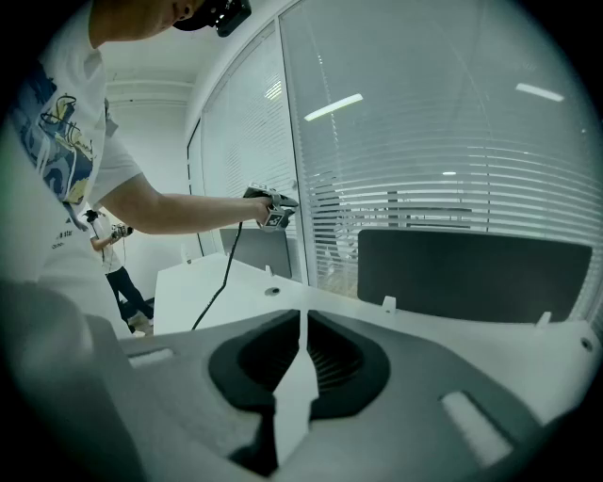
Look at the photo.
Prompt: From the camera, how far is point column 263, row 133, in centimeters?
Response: 56

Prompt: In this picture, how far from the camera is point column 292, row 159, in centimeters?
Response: 49

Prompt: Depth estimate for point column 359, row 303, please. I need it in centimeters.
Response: 43

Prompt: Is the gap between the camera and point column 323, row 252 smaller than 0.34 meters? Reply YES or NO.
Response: NO

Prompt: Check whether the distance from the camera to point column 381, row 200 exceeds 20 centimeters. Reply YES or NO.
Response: YES

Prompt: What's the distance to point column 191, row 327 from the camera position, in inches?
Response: 14

